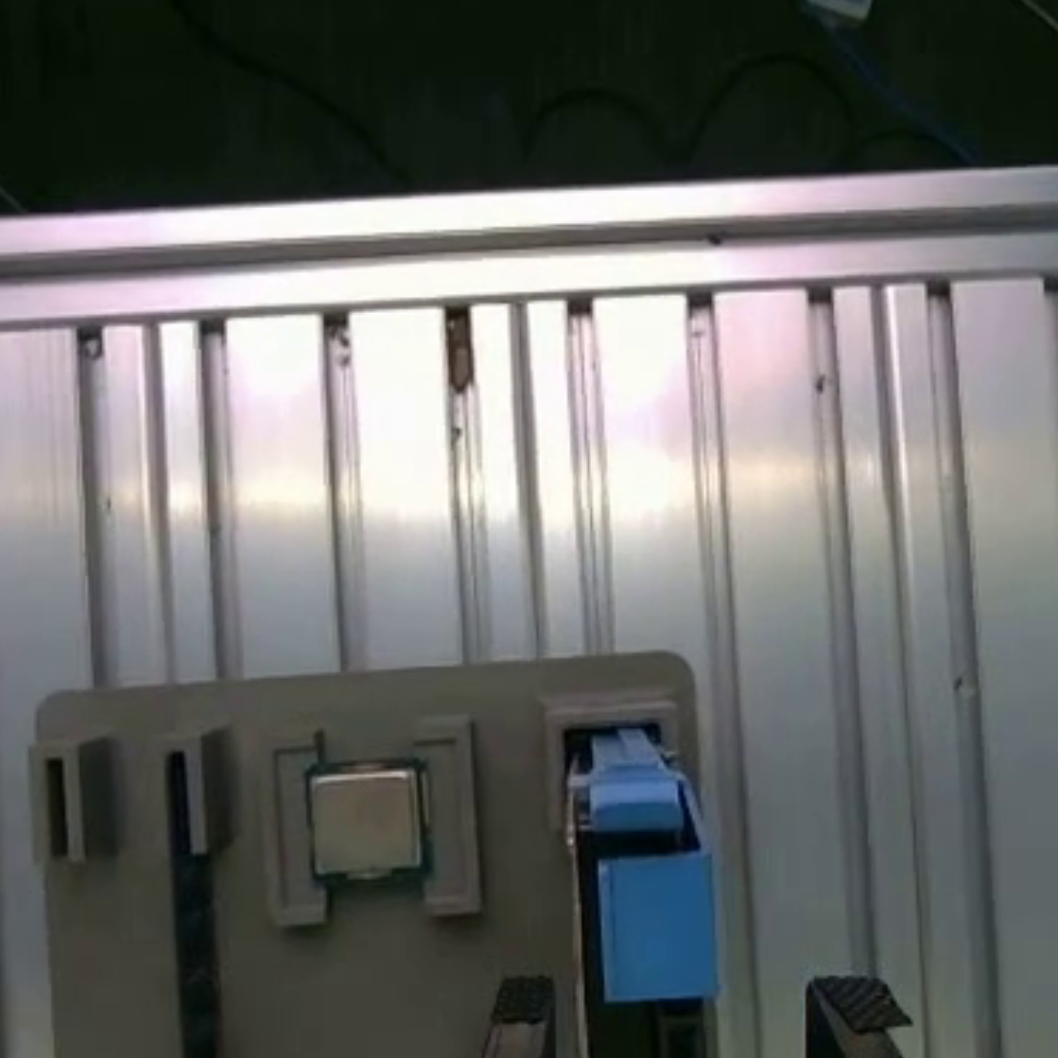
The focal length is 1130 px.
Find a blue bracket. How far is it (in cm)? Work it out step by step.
Pixel: (659, 943)
Edges: (597, 872), (709, 857)
Apparent size = √((709 − 597)² + (872 − 857)²) = 113 px
Real size ≈ 2.1 cm
Distance from the camera = focal length × real size ÷ apparent size = 1130 × 2.1 ÷ 113 = 21.0 cm
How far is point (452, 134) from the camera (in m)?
1.21
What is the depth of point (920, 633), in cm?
37.0
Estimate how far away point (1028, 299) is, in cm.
37.5
